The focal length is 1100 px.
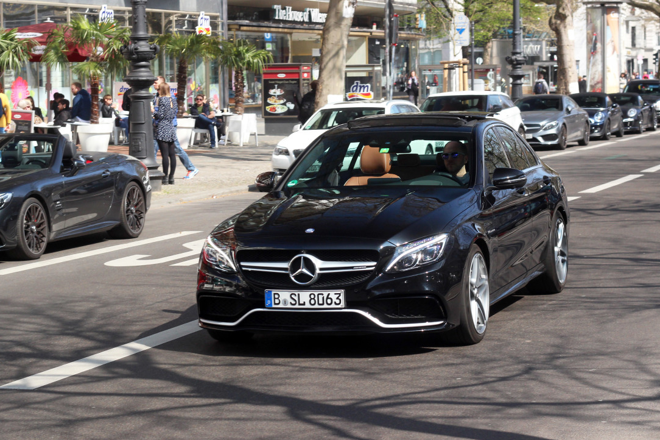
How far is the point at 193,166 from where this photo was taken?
2120 centimetres

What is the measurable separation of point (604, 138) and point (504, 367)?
28.5m

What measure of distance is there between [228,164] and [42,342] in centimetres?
1697

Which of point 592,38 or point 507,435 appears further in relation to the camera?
point 592,38

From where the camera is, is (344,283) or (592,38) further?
(592,38)

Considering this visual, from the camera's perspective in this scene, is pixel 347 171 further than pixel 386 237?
Yes

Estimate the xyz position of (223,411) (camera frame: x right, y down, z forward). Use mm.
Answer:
(-556, 997, 5690)

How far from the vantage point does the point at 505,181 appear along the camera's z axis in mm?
7655

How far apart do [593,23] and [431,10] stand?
17.7 m

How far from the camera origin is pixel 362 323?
660cm

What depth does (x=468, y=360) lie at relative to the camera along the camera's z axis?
22.1 feet

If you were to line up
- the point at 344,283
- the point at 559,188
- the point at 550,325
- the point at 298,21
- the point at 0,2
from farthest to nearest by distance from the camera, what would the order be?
1. the point at 298,21
2. the point at 0,2
3. the point at 559,188
4. the point at 550,325
5. the point at 344,283

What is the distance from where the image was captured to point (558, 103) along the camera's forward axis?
99.0 feet

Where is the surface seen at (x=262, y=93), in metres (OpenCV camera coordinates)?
(-2.13, -4.00, 34.74)

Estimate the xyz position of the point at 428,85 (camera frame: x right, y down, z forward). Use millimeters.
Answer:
(5201, -7058, 57805)

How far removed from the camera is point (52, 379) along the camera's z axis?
256 inches

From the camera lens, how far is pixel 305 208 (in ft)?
23.7

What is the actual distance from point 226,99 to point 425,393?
34737mm

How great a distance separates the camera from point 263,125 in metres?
37.5

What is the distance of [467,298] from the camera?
6.88m

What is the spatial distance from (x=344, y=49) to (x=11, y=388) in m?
20.9

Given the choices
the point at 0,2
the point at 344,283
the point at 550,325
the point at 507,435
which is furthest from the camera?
the point at 0,2

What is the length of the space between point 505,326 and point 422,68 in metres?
49.7
